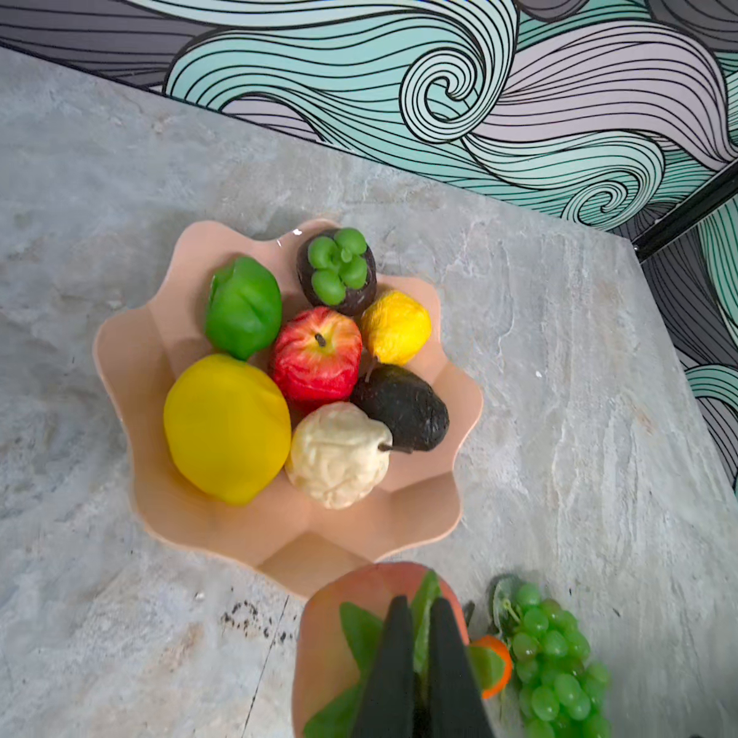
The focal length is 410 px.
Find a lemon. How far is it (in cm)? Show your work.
Position in the image: (227, 421)
Edge pixels: (178, 378), (275, 475)
Size in pixels = √((275 - 178)² + (475 - 378)²) = 137 px
Actual size ≈ 7.5 cm
Depth = focal length · actual size / size in pixels = 410 · 7.5 / 137 = 22.4 cm
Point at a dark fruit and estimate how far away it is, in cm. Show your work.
Position in the image: (395, 395)
Edge pixels: (370, 372), (438, 443)
Size in pixels = √((438 - 370)² + (443 - 372)²) = 98 px
Actual size ≈ 6.8 cm
Depth = focal length · actual size / size in pixels = 410 · 6.8 / 98 = 28.4 cm
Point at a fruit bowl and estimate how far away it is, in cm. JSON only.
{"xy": [297, 542], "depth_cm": 26.2}
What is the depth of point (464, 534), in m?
0.359
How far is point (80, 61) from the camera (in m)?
0.373
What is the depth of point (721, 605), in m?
0.477
